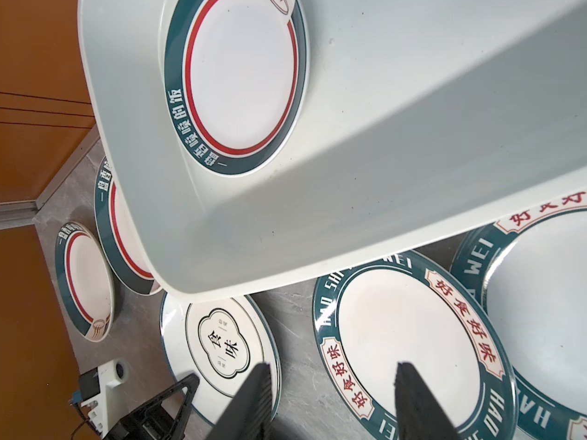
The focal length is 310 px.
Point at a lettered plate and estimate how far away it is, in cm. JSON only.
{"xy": [394, 312], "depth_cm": 26.7}
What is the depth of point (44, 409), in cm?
61.3
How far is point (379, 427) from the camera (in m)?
0.287
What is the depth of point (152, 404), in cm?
39.5
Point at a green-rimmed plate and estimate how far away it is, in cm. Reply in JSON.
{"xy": [122, 245], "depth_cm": 48.5}
